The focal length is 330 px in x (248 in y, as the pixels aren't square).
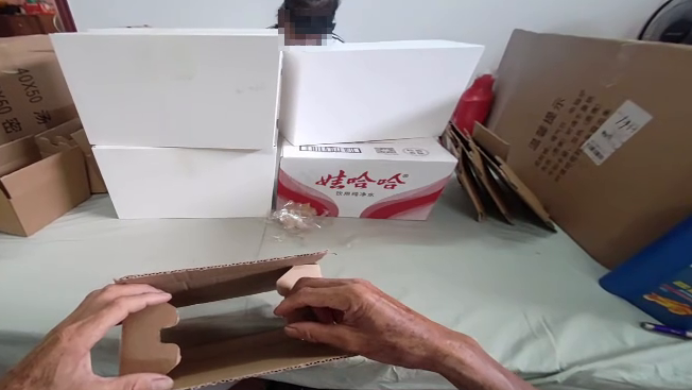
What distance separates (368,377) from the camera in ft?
1.562

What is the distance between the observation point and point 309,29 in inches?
48.20

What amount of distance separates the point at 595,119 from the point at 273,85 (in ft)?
2.089

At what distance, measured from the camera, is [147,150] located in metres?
0.569

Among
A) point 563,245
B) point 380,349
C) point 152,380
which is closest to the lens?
point 152,380

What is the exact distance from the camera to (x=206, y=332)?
410mm

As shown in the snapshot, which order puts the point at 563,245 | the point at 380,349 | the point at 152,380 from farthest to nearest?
the point at 563,245, the point at 380,349, the point at 152,380

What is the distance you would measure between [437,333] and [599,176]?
0.683m

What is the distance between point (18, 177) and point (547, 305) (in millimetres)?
957

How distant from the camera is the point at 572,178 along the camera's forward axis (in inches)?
34.95

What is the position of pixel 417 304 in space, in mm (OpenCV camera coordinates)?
(109, 237, 582)

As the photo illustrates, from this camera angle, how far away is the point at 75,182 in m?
0.639

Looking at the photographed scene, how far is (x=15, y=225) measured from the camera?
0.504 meters

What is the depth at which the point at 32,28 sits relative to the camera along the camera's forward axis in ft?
11.355

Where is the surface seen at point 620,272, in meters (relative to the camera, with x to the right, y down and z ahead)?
(0.443, 0.184, 0.718)

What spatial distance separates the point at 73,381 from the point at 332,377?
1.311 ft

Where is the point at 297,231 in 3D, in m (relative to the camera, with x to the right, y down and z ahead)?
(-0.103, 0.100, 0.694)

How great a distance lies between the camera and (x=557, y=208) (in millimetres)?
920

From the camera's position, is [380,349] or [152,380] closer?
[152,380]

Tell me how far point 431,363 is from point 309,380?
0.326m

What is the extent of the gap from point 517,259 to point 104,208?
2.908 ft

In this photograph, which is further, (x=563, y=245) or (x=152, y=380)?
(x=563, y=245)
